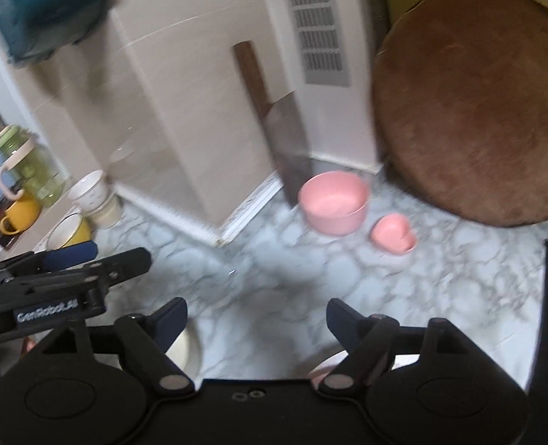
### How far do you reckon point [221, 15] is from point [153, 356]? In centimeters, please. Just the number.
37.7

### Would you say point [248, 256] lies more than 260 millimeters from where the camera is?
Yes

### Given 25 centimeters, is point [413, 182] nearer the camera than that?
No

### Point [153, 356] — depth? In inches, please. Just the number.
2.5

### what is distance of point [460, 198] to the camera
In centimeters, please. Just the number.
37.6

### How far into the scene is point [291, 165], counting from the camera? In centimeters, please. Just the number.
47.3

